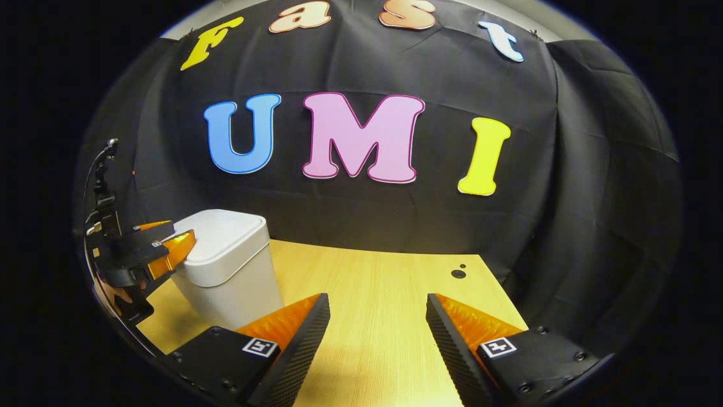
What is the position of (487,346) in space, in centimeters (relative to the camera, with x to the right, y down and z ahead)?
(5.5, 7.1, 5.7)

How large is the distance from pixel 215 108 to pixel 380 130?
0.623 metres

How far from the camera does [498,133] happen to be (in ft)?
1.828

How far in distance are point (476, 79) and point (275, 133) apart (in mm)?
701

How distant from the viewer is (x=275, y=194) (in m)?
0.701

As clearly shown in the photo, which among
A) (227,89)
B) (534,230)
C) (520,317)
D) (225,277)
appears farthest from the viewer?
(534,230)

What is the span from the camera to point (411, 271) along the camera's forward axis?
26.48 inches

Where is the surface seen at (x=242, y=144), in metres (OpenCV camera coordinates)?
(-0.421, -0.237, 0.616)

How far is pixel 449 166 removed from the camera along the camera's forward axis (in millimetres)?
623

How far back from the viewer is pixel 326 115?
0.573 metres

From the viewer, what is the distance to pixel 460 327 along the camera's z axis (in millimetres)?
86

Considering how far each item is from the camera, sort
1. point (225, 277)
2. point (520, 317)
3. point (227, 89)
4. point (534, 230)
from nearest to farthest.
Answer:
point (225, 277) → point (520, 317) → point (227, 89) → point (534, 230)

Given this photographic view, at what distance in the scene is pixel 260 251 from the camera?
353 mm

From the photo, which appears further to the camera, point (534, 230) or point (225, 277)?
point (534, 230)

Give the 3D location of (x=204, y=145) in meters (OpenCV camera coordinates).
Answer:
(-0.620, -0.265, 0.609)

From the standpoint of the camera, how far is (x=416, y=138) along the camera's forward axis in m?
0.593

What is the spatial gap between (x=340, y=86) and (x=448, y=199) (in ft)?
1.810

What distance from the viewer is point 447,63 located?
48.1cm

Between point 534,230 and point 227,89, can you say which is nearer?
point 227,89

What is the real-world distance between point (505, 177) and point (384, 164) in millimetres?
458

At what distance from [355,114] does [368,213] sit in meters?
0.377

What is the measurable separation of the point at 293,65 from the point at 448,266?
0.978m
